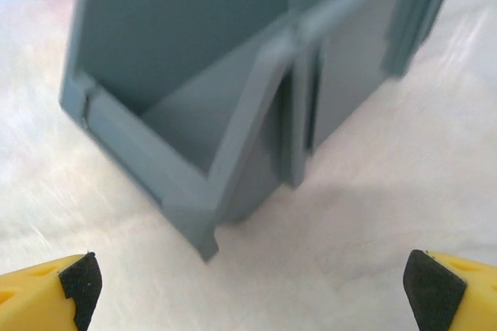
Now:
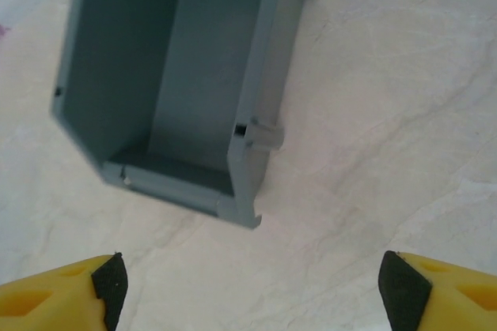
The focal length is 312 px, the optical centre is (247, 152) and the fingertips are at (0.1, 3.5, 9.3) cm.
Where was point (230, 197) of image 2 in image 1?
[202, 176]
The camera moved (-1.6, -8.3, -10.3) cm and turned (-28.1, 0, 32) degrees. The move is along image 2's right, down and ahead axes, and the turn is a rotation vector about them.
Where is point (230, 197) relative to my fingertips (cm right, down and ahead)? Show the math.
Same point in image 1: (202, 176)
Lens distortion: small
Corrected for the turn = (202, 176) rotated by (28.1, 0, -32) degrees = (176, 47)
Shift in y = 47 - 197 = -150 px
Pixels from centre = 47 - 152 = -105 px
Depth = (focal length * move down - pixels from centre * move ahead) / shift = (312 * (-8.3) - (-105) * (-10.3)) / (-150) = (-2589.6 - 1081.5) / (-150) = -3671.1 / (-150) = 24.5 cm
Right of the camera = (x - centre x) * depth / focal length = (230 - 247) * 24.5 / 312 = -1.3 cm
Down from the camera = (y - centre y) * depth / focal length = (197 - 152) * 24.5 / 312 = 3.5 cm
Offset = (right, down, depth) - fingertips = (-1.3, 3.5, 24.5) - (0.1, 3.5, 9.3) = (-1.4, 0.0, 15.2) cm
Would the fingertips close on that exact spot? no
